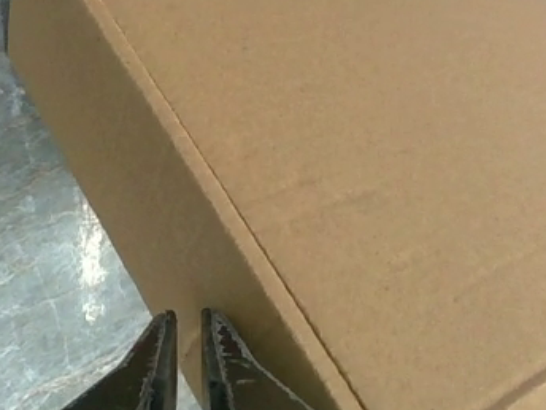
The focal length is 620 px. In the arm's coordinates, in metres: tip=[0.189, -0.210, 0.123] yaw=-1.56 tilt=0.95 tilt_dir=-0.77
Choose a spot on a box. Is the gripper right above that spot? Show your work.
Box: pixel (375, 119)
Going straight down, the gripper lands at: (189, 319)
Offset right in the image ≈ 0.056 m
Offset up in the image ≈ 0.044 m
Image right, in the arm's axes = (cos(yaw), sin(yaw)) = (cos(-1.56), sin(-1.56)) = (0.011, -1.000)
Image up, in the arm's axes = (-sin(yaw), cos(yaw)) = (1.000, 0.011)
Move = offset right × image right + offset up × image up = 0.056 × (0.011, -1.000) + 0.044 × (1.000, 0.011) = (0.045, -0.056) m
Goal = tip + move = (0.189, -0.210) + (0.045, -0.056) = (0.234, -0.266) m
Distance to move = √(0.045² + (-0.056)²) = 0.072 m
Lined up (within 0.02 m)? 0.072 ≥ 0.02, so no
